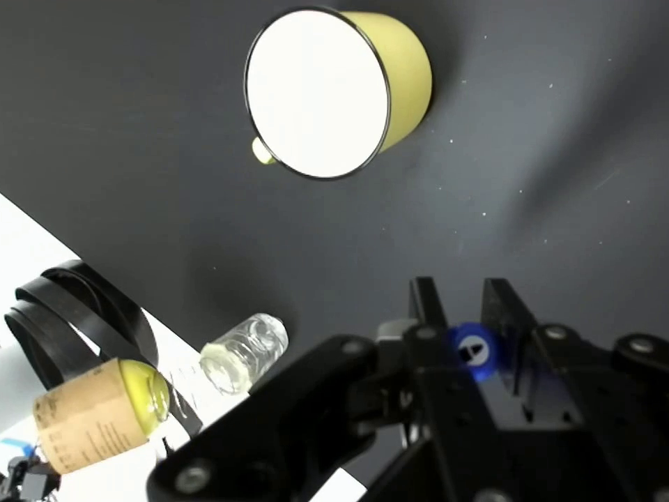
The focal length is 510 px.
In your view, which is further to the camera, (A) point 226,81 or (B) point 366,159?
(A) point 226,81

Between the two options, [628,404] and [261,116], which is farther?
[261,116]

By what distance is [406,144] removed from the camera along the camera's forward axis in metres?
0.369

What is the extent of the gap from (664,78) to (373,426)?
0.887 feet

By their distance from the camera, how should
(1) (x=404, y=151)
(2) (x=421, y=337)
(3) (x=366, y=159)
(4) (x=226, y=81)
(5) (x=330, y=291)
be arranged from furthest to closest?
(5) (x=330, y=291) → (4) (x=226, y=81) → (1) (x=404, y=151) → (3) (x=366, y=159) → (2) (x=421, y=337)

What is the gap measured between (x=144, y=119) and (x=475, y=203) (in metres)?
0.315

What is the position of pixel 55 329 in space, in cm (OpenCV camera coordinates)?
(-29.6, 8.4, 56.8)

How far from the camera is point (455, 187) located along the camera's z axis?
36.3cm

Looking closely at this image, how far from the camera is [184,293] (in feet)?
1.870

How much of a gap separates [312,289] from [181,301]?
0.183m

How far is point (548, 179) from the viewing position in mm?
328

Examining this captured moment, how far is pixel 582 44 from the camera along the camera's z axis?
0.942 ft

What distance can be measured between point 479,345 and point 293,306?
357 millimetres

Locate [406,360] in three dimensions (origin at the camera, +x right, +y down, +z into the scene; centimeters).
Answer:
(1.7, 2.5, 11.7)

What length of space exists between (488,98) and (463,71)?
24mm

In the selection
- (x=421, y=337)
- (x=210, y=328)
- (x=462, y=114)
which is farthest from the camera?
(x=210, y=328)

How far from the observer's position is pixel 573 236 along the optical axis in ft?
1.102

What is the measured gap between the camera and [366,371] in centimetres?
11.7

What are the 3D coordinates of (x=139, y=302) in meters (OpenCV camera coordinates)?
(-0.227, 0.060, 0.618)

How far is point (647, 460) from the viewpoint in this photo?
7.4 centimetres

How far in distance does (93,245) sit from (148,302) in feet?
0.298

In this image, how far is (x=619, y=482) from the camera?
0.072 meters

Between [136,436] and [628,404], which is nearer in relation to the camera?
[628,404]
